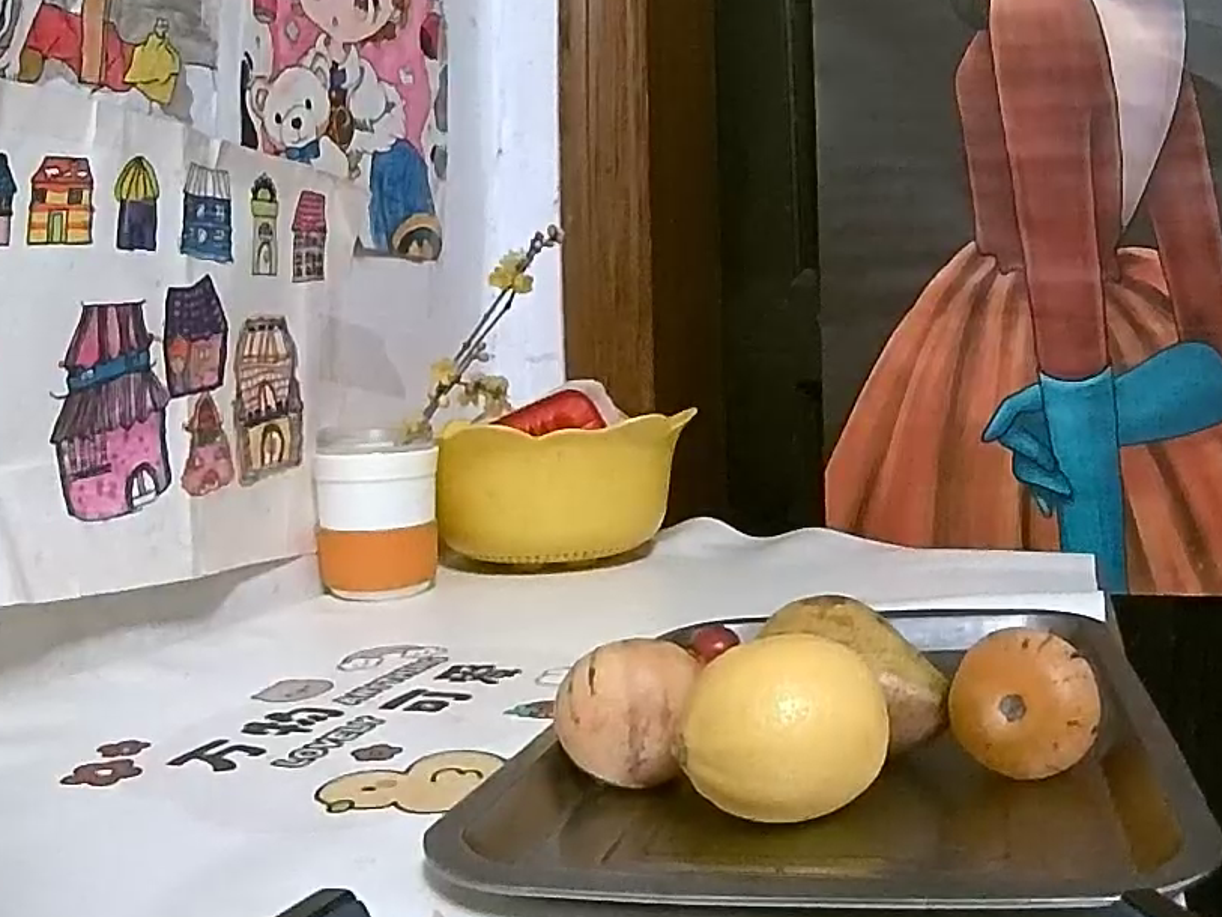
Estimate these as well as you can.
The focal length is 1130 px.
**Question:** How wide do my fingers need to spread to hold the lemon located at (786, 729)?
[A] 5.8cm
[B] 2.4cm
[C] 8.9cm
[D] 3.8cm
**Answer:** A

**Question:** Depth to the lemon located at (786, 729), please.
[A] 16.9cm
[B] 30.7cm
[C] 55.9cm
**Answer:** B

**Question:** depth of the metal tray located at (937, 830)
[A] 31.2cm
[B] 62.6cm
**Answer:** A

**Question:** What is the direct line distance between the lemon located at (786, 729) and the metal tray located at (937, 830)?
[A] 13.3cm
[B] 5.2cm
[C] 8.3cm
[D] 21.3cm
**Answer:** B

